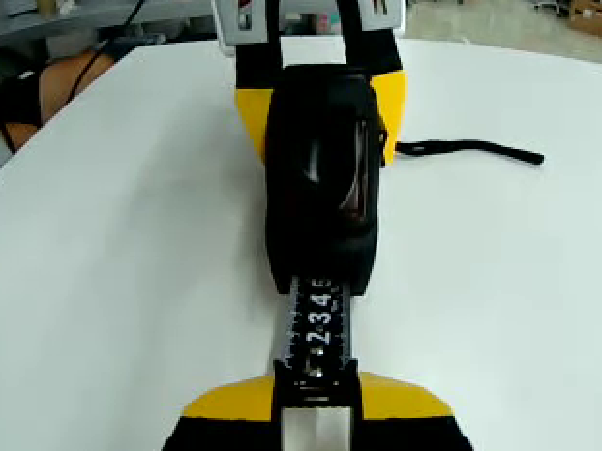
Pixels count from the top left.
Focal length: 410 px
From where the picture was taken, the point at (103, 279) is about 7.7in away.
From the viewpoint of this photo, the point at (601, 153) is 10.4in away.
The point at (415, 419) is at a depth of 3.2in.
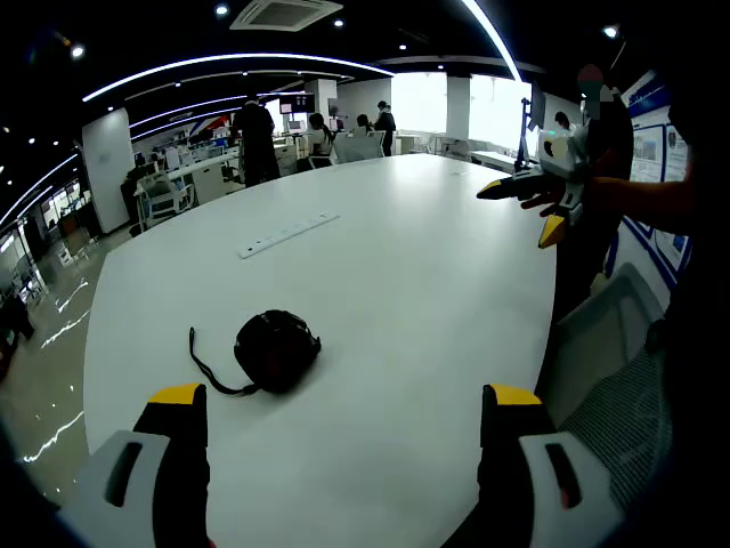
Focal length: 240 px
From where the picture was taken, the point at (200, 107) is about 172.4in away.
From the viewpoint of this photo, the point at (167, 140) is 160.6in away.
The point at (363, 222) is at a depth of 24.6in.
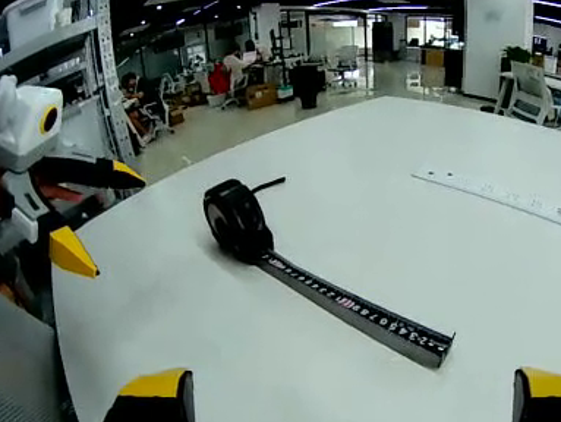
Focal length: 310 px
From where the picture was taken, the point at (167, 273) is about 14.6in away.
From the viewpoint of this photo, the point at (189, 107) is 218.7in away.
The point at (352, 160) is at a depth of 22.3in.
